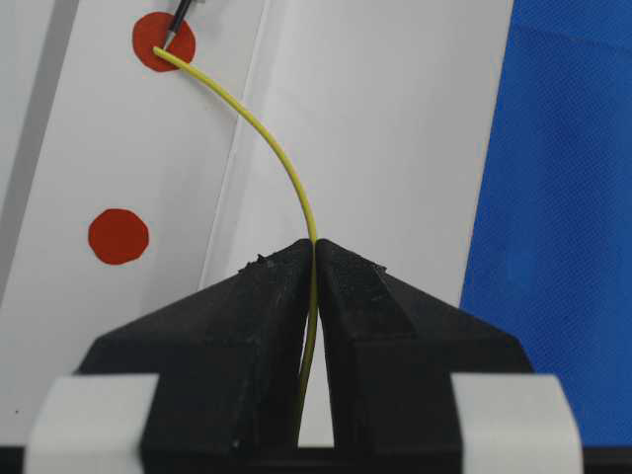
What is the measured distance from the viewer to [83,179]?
182mm

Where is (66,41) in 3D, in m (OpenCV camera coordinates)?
(-0.071, -0.057, 0.186)

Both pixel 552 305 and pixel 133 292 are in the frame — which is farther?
pixel 552 305

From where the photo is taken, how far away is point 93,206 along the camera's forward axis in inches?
7.15

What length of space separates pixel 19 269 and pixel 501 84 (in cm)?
17.0

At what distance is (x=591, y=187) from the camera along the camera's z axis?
223mm

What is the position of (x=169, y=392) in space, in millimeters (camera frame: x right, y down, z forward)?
(-15, 17, 68)

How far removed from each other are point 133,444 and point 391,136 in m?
0.165

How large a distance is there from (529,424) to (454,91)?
0.555ft

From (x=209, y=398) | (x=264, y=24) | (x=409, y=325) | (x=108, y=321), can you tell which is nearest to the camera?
(x=209, y=398)

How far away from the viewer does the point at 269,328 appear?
0.086 m

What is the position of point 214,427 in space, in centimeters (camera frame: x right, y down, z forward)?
(-0.9, 2.0, 6.3)

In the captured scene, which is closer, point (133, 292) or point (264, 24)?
point (133, 292)

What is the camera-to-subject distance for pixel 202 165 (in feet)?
0.613

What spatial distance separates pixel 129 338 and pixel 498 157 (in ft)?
0.570

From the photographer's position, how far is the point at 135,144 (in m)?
0.184

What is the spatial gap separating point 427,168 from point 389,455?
16.1 centimetres

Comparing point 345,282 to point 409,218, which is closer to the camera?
point 345,282

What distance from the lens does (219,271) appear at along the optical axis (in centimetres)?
20.1

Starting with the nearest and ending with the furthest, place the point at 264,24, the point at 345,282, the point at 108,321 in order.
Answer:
the point at 345,282 < the point at 108,321 < the point at 264,24

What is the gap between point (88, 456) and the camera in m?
0.062

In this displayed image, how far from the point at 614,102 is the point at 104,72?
0.176 metres

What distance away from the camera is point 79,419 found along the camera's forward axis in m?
0.065
